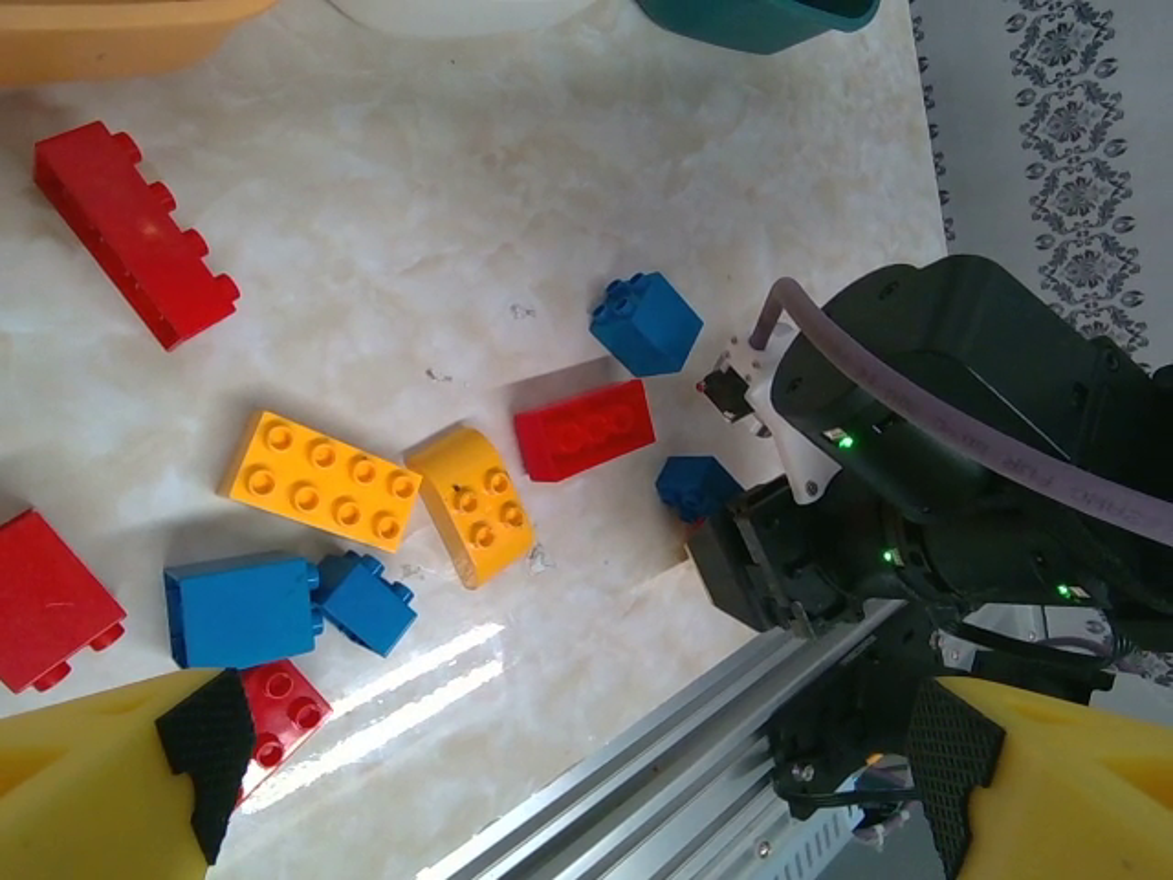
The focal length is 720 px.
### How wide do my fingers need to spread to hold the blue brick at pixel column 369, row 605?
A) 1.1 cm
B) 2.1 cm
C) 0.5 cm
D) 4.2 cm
B

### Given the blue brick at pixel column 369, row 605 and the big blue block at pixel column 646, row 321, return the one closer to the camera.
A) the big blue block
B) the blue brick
B

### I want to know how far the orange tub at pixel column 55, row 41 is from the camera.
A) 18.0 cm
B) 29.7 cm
A

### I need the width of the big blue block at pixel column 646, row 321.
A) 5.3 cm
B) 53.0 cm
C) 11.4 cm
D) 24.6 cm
A

